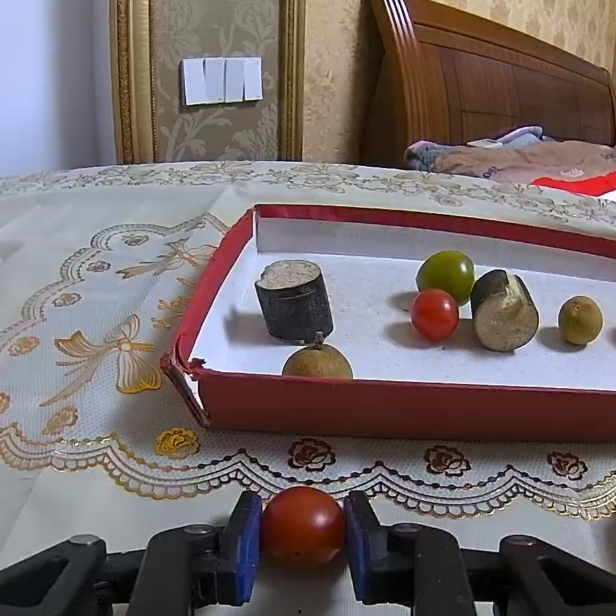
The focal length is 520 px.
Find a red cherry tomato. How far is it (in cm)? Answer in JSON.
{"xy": [432, 311], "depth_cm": 25.9}
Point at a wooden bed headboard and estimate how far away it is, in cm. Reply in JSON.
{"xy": [459, 76], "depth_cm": 120.5}
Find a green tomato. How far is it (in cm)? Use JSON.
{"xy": [447, 270], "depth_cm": 28.2}
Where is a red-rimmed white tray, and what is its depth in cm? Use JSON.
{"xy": [551, 389], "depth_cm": 18.2}
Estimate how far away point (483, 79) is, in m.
1.28
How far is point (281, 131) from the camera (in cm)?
101.1
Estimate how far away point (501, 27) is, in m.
1.30
